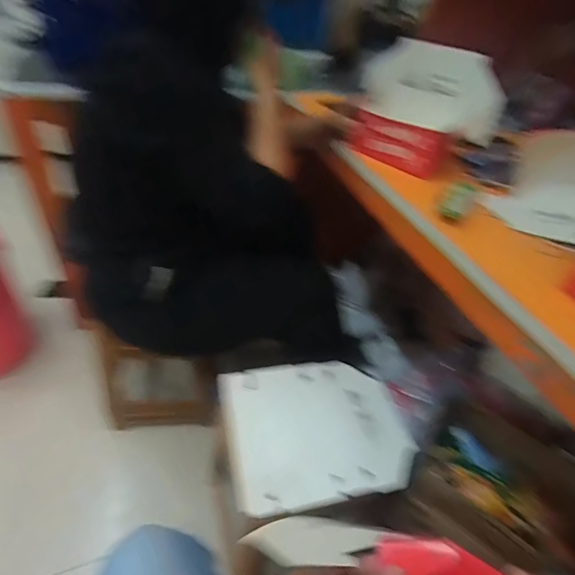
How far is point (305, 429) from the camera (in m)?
0.794
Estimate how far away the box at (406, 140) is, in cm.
80.5
